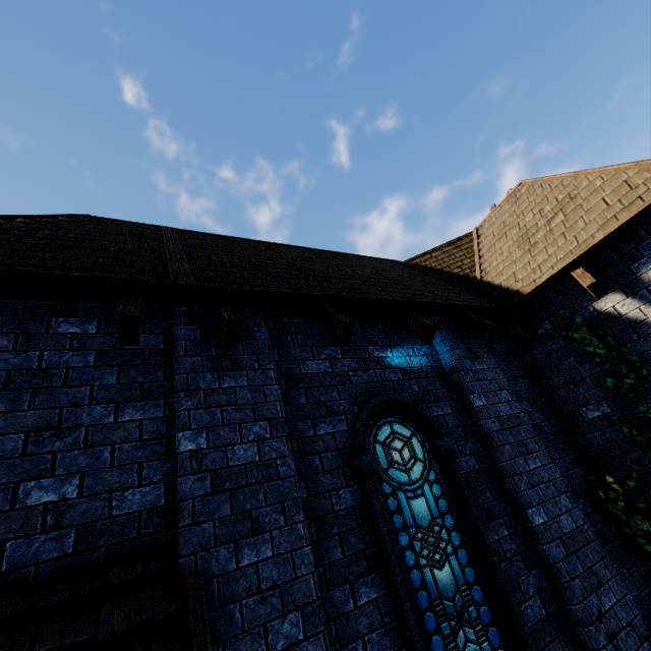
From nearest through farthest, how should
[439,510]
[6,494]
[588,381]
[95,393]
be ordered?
[6,494]
[95,393]
[439,510]
[588,381]

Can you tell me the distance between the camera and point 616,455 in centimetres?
489

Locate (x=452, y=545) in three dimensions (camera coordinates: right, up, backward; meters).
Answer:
(1.38, -2.40, -3.55)

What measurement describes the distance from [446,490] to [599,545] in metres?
2.16

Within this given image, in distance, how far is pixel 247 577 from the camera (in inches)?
97.9

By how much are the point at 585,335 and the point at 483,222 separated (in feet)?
15.4

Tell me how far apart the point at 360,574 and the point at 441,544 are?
3.48 ft

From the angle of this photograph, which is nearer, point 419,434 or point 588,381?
point 419,434

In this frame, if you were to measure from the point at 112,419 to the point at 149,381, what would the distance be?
0.44 m

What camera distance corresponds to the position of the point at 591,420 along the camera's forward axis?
518 cm

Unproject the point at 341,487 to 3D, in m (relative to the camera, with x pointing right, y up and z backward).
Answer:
(0.16, -1.69, -3.38)

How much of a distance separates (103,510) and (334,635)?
212 cm

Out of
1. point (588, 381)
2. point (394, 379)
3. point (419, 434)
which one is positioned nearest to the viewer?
point (419, 434)

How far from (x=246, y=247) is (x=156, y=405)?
3.92 metres

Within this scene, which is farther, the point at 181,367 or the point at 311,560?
the point at 181,367

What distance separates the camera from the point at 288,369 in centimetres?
392

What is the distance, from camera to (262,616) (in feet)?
7.86

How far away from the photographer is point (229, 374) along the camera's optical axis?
3.35 meters

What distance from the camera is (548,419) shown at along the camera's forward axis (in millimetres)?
5457

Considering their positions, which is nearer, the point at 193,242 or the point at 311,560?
the point at 311,560

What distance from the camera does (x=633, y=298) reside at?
475 centimetres

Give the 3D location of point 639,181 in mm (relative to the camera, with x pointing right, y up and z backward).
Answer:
(4406, 2021, -4570)

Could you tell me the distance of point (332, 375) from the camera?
4.14m
